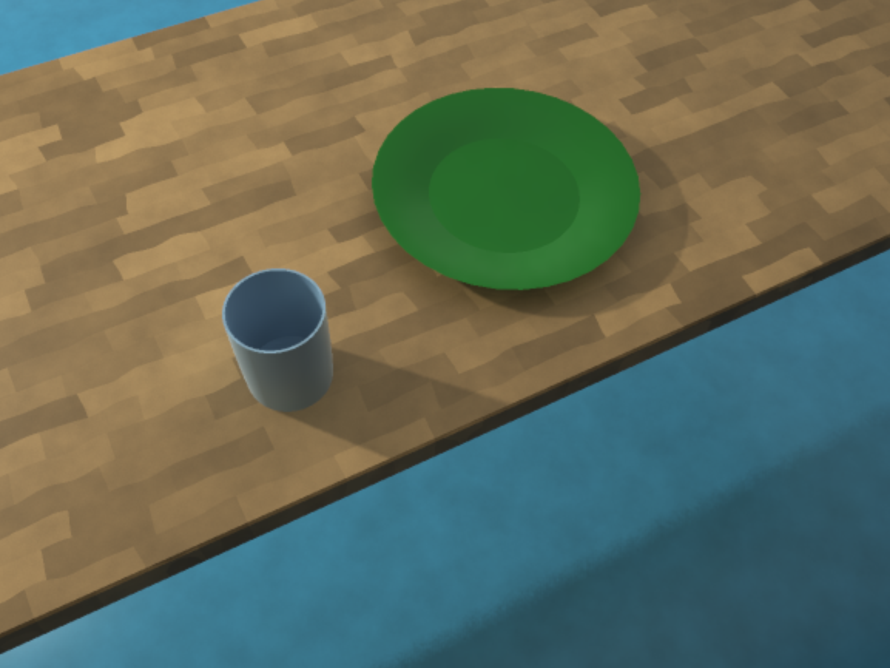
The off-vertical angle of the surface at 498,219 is 90 degrees.
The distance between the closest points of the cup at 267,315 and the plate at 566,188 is 10 cm.
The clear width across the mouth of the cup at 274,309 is 7 cm.
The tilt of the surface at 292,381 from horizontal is 89 degrees.
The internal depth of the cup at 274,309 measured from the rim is 8 cm.
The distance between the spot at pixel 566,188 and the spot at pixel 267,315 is 29 cm.
